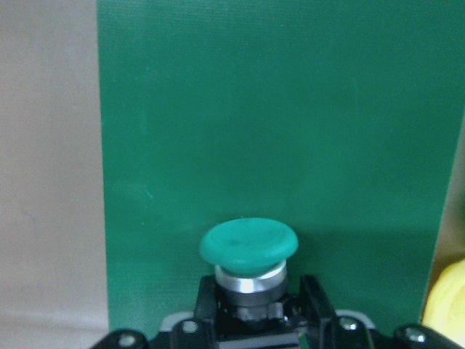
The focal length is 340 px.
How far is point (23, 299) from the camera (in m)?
0.242
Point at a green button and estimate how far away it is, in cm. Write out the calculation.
Position in the image: (245, 246)
Endpoints: (200, 247), (296, 247)
Size in the image = 296 - 200 = 96 px
Real size ≈ 4.0 cm
Distance = focal length · real size / size in the image = 340 · 4.0 / 96 = 14.2 cm
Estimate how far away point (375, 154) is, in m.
0.141
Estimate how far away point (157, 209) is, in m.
0.147
